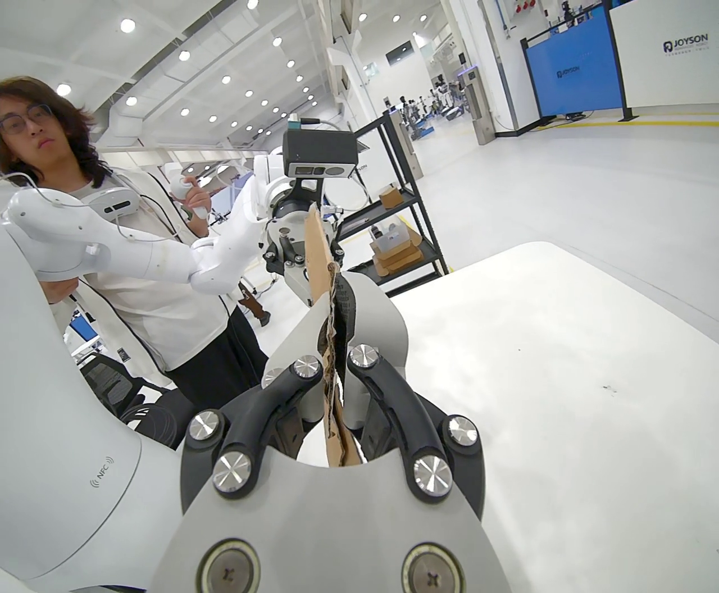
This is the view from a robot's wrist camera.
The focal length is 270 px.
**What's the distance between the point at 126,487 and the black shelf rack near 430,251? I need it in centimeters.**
roughly 136.6 cm

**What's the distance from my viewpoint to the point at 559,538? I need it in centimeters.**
It's about 22.8 cm away.

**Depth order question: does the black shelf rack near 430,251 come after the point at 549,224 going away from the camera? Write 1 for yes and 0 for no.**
0

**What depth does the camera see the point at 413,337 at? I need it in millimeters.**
It's roughly 550 mm from the lens.

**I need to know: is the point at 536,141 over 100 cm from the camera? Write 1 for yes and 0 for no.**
1

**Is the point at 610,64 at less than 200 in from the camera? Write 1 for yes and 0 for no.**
1

